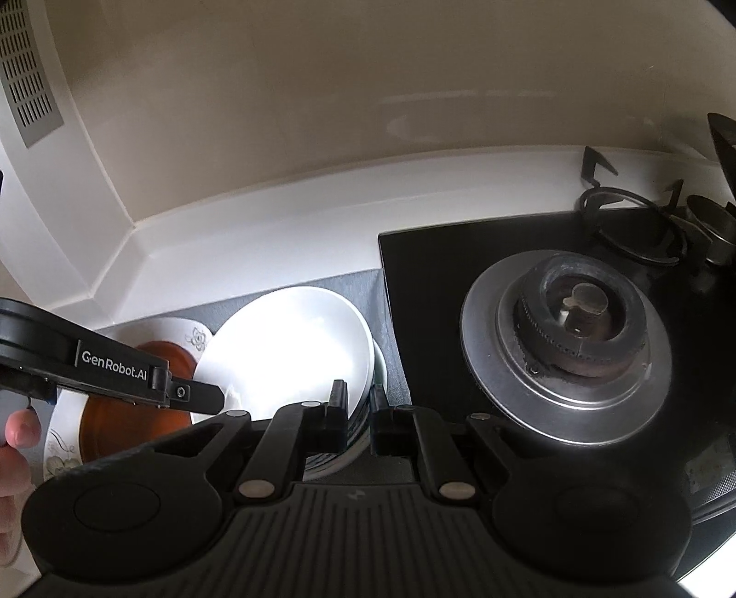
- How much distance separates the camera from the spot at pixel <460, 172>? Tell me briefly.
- Depth: 15.9 inches.
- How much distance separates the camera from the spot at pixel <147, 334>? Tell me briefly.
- Depth: 11.5 inches.
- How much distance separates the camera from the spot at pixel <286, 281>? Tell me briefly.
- Depth: 14.0 inches.
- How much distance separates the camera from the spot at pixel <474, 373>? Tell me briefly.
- Depth: 9.6 inches.
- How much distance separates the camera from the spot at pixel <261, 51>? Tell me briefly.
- Depth: 11.5 inches.
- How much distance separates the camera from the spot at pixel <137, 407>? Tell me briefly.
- Depth: 10.1 inches.
